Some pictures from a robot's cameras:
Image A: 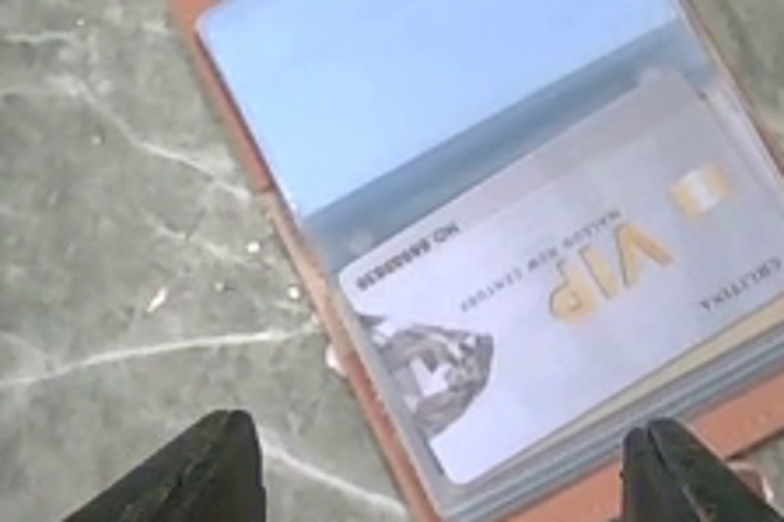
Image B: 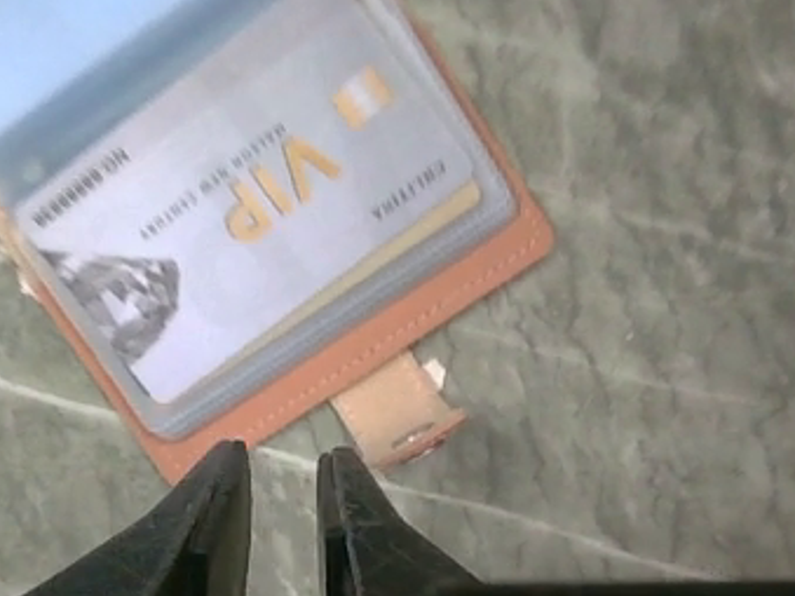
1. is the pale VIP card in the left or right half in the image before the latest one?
Right.
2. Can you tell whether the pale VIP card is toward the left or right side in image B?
Left.
